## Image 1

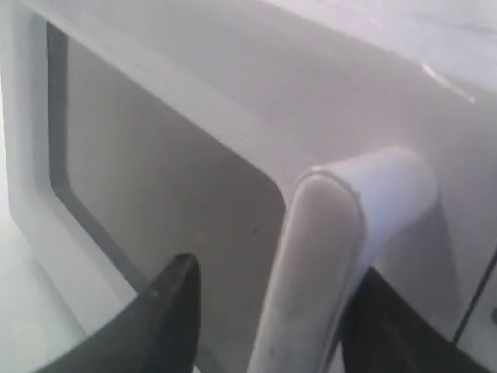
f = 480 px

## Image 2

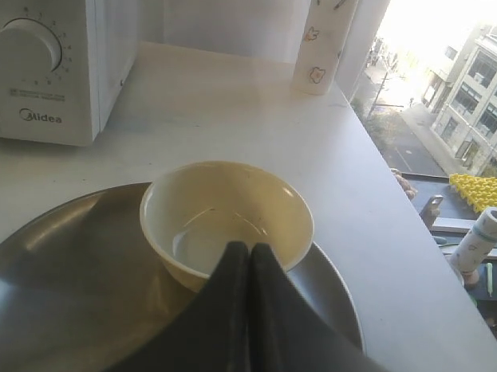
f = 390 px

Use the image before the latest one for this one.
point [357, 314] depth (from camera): 10 cm
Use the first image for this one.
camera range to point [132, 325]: 9 cm
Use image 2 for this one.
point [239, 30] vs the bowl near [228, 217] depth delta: 39 cm
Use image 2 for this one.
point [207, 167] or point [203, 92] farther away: Point [203, 92]
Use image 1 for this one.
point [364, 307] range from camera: 10 cm
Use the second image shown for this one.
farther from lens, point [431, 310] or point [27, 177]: Point [27, 177]
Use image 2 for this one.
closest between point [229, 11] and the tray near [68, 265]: The tray near [68, 265]
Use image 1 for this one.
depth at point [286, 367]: 11 cm
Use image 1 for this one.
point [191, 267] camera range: 11 cm
